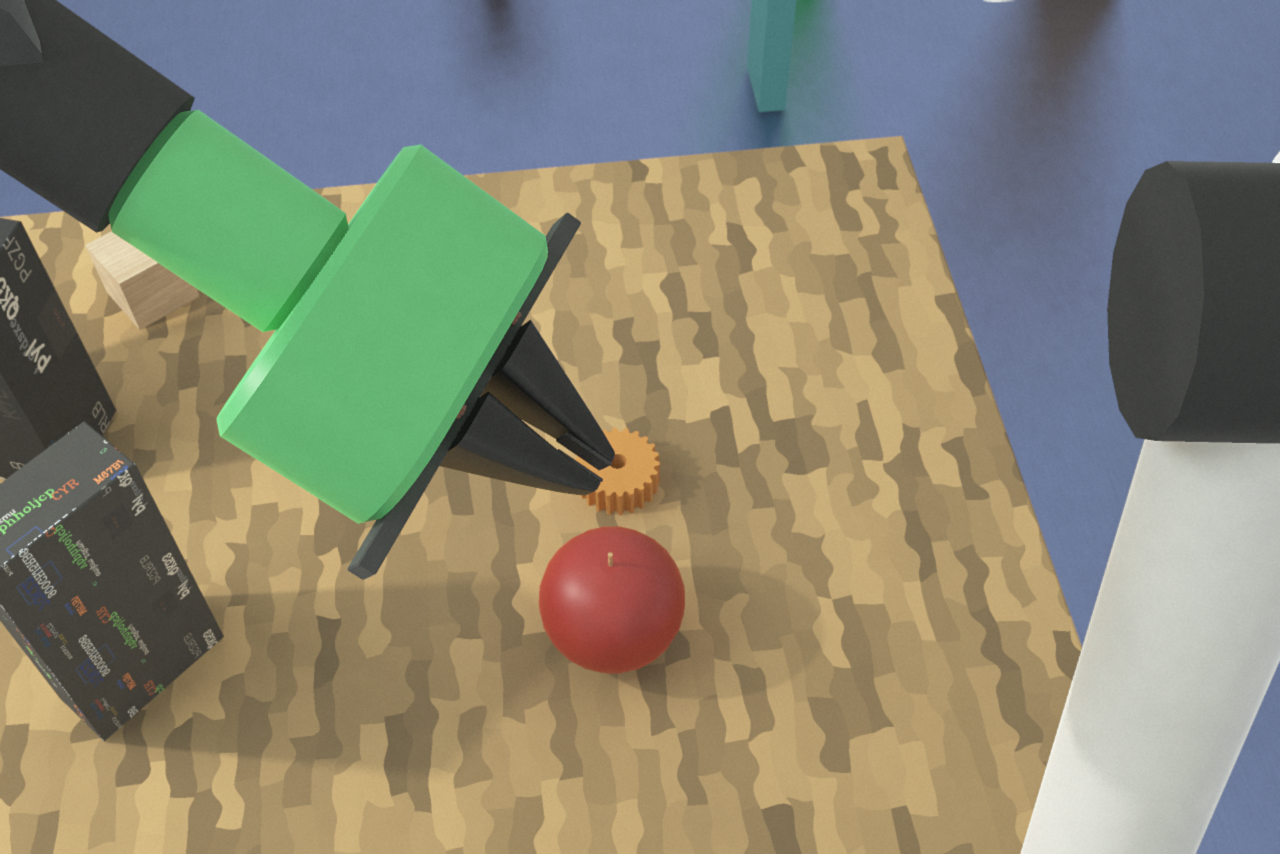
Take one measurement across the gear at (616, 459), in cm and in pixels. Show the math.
True size ≈ 5.2 cm
Edges: (612, 429), (625, 510)
Apparent size = √((625 - 612)² + (510 - 429)²) = 82 px
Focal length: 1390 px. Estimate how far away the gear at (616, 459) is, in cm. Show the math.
Depth = focal length · true size / apparent size = 1390 · 5.2 / 82 = 88.1 cm
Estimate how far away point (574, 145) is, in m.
2.207
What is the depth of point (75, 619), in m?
0.694
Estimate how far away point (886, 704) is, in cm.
78.1
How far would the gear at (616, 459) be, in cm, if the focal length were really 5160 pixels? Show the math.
Depth = focal length · true size / apparent size = 5160 · 5.2 / 82 = 327.2 cm
